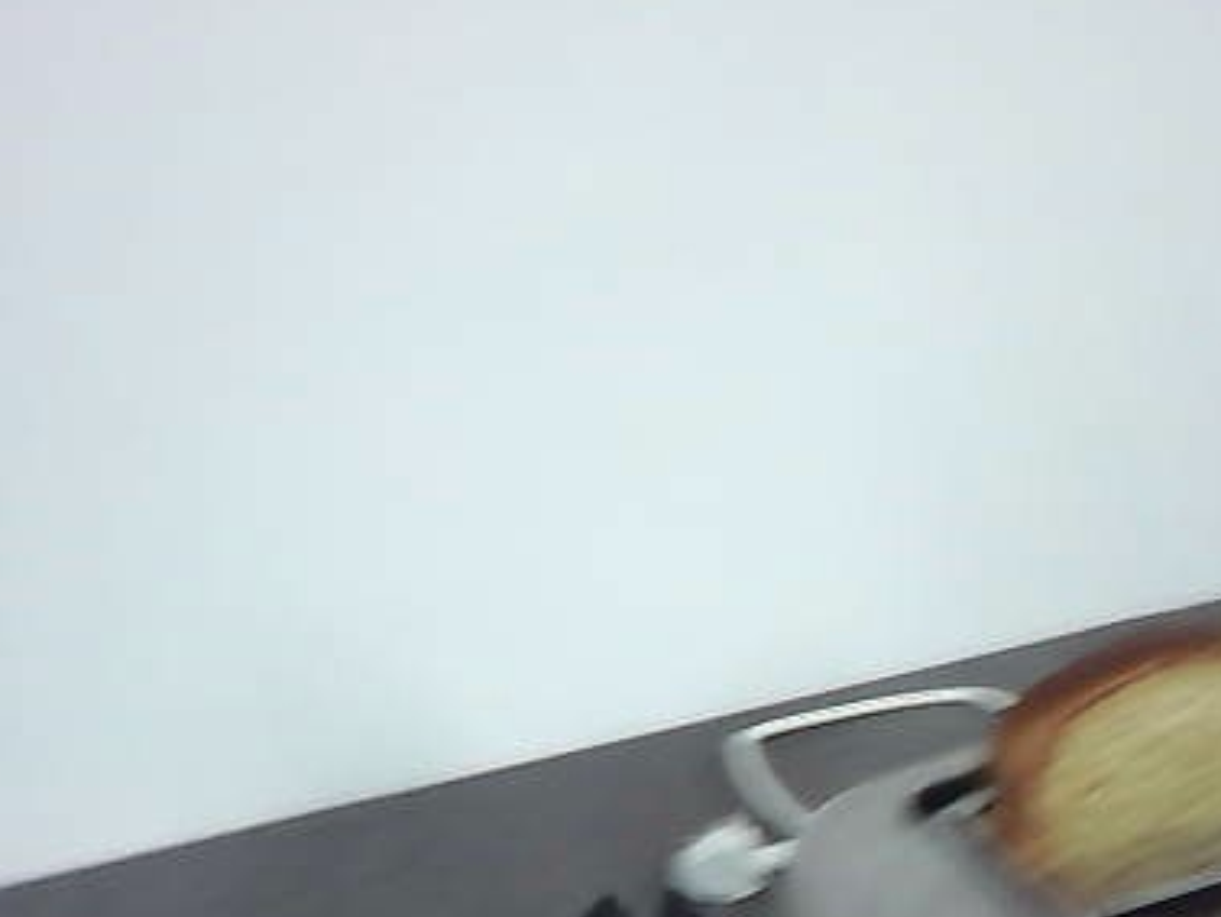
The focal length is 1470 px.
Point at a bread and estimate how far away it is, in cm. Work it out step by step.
Pixel: (1177, 756)
Opposite edges: (1125, 641), (1195, 871)
Apparent size = sqrt((1195 - 1125)^2 + (871 - 641)^2) = 240 px
True size: about 6.4 cm
Depth = focal length * true size / apparent size = 1470 * 6.4 / 240 = 39.2 cm
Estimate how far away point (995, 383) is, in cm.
82.2
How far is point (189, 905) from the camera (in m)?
0.726
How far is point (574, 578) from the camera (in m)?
0.786
